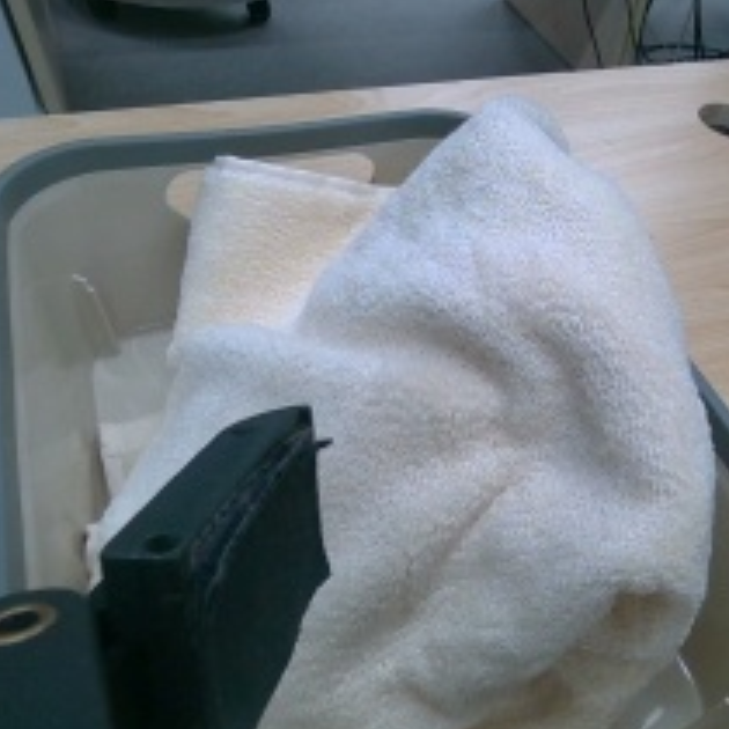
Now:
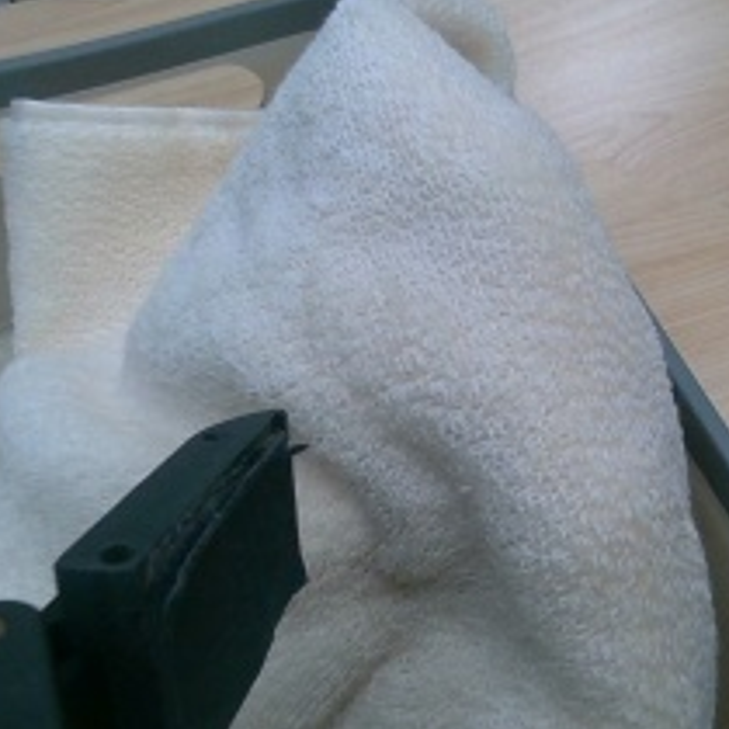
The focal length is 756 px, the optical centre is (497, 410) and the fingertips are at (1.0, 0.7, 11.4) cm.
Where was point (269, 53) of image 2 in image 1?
[384, 150]
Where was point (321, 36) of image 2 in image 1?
[466, 126]
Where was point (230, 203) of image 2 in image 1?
[391, 224]
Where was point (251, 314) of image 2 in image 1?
[436, 269]
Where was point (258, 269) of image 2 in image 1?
[436, 248]
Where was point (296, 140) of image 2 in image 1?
[453, 182]
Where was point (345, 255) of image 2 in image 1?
[499, 239]
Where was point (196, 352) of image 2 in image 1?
[395, 291]
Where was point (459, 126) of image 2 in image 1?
[570, 176]
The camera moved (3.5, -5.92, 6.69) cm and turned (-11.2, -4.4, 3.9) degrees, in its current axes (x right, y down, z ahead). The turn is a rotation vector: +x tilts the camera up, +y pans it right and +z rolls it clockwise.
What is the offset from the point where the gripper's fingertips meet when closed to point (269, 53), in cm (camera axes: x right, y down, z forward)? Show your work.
In image 1: (384, 150)
Lens distortion: small
With the camera's turn undone = (384, 150) rotated by (11.2, 4.4, -3.9) degrees = (411, -19)
Parallax in x = 411 - 269 = 142 px
Pixels from centre = 411 - 497 = -86 px
Depth = (focal length * move right - pixels from centre * move ahead) / parallax = (756 * 3.5 - (-86) * 6.69) / 142 = (2646 - (-575.34)) / 142 = 3221.34 / 142 = 22.7 cm
Right of the camera = (x - centre x) * depth / focal length = (269 - 497) * 22.7 / 756 = -6.8 cm
Down from the camera = (y - centre y) * depth / focal length = (53 - 410) * 22.7 / 756 = -10.7 cm
Offset = (right, down, depth) - fingertips = (-6.8, -10.7, 22.7) - (1.0, 0.7, 11.4) = (-7.8, -11.4, 11.3) cm
If I closed now, would that point be between the fingertips? no
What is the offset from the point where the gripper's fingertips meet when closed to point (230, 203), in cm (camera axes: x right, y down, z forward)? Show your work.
In image 1: (391, 224)
Lens distortion: small
With the camera's turn undone = (391, 224) rotated by (11.2, 4.4, -3.9) degrees = (426, 66)
Parallax in x = 426 - 230 = 196 px
Pixels from centre = 426 - 497 = -71 px
Depth = (focal length * move right - pixels from centre * move ahead) / parallax = (756 * 3.5 - (-71) * 6.69) / 196 = (2646 - (-474.99)) / 196 = 3120.99 / 196 = 15.9 cm
Right of the camera = (x - centre x) * depth / focal length = (230 - 497) * 15.9 / 756 = -5.6 cm
Down from the camera = (y - centre y) * depth / focal length = (203 - 410) * 15.9 / 756 = -4.4 cm
Offset = (right, down, depth) - fingertips = (-5.6, -4.4, 15.9) - (1.0, 0.7, 11.4) = (-6.6, -5.1, 4.5) cm
If I closed now, would that point be between the fingertips? no
